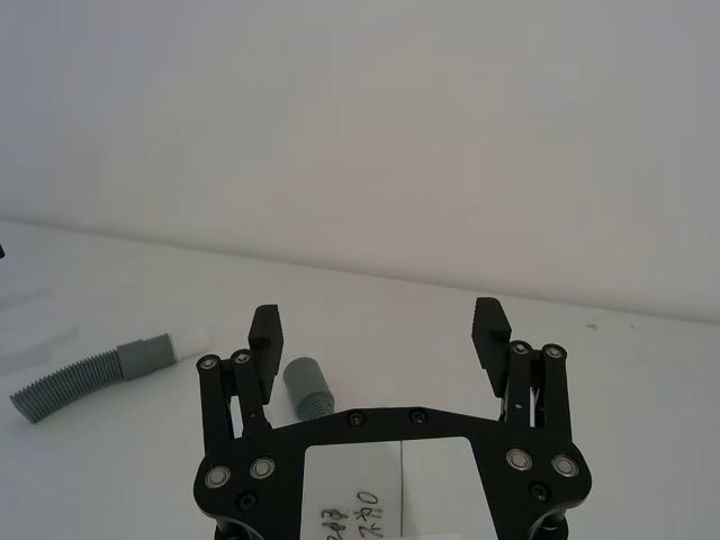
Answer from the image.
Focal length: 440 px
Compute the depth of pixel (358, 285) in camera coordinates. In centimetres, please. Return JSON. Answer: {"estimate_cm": 47.1}
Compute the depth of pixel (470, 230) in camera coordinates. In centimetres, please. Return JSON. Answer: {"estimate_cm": 44.1}
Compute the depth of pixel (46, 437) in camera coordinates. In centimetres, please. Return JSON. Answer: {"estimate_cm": 30.1}
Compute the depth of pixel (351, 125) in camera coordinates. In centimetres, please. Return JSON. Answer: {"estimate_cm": 40.7}
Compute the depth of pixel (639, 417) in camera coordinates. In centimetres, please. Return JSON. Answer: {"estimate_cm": 33.9}
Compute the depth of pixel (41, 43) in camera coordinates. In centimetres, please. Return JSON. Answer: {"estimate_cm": 41.9}
